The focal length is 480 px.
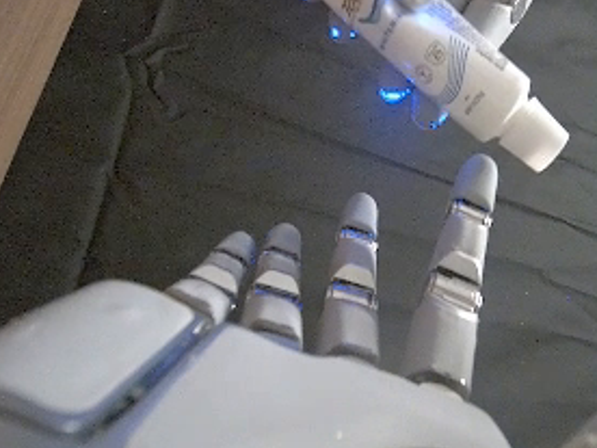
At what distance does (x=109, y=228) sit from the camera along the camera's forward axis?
532mm

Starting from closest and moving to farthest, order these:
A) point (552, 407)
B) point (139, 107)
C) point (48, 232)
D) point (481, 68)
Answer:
point (481, 68) → point (48, 232) → point (139, 107) → point (552, 407)

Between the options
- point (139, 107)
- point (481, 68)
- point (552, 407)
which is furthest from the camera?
point (552, 407)

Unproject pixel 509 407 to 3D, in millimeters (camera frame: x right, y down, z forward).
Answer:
(288, 233, 604)

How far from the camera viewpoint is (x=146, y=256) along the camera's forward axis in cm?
53.4

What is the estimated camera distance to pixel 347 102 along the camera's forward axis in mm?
635

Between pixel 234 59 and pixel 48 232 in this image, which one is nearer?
pixel 48 232

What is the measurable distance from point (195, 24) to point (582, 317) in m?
0.65

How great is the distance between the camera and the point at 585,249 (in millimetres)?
689

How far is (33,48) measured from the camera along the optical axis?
1.631ft

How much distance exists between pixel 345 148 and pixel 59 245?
32.1cm

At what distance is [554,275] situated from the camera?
0.66 metres

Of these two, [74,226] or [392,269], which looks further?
[392,269]

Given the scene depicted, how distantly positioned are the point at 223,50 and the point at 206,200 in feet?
0.56

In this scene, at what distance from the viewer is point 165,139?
0.57 m

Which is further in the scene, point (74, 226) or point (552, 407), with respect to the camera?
point (552, 407)

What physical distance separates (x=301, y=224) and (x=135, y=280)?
7.22 inches

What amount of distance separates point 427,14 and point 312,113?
1.527 feet

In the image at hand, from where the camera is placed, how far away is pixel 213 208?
1.840ft

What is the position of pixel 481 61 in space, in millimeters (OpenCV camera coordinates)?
(62, -50, 155)

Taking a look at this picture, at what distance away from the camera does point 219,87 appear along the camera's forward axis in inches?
23.39

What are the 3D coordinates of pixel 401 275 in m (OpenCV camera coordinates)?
(0.134, 0.062, 0.601)

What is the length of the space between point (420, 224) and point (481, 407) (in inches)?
9.48
